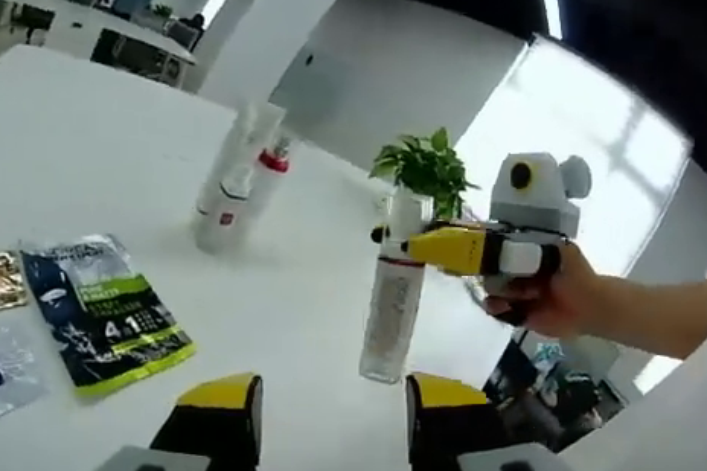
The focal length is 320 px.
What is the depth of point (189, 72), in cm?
263.5
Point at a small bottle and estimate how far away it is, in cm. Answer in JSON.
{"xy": [395, 301], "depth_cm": 19.4}
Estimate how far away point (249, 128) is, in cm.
34.6
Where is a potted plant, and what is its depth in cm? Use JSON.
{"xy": [425, 166], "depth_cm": 108.1}
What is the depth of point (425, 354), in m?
0.477
